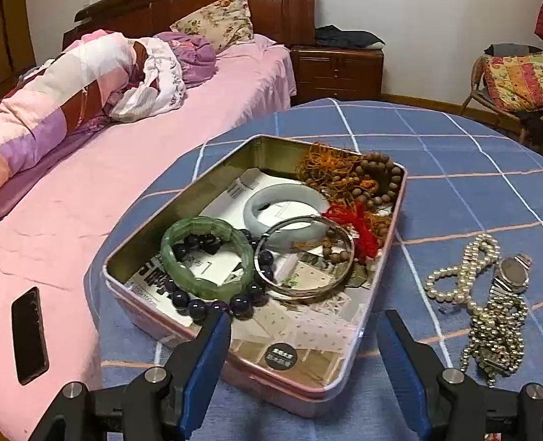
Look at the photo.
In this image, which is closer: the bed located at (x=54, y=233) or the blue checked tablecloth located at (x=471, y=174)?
The blue checked tablecloth
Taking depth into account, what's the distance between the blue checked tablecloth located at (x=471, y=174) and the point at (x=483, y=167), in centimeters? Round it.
4 centimeters
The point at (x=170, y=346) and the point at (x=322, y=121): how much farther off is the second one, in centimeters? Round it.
22 centimeters
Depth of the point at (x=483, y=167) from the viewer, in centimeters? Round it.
31 centimeters
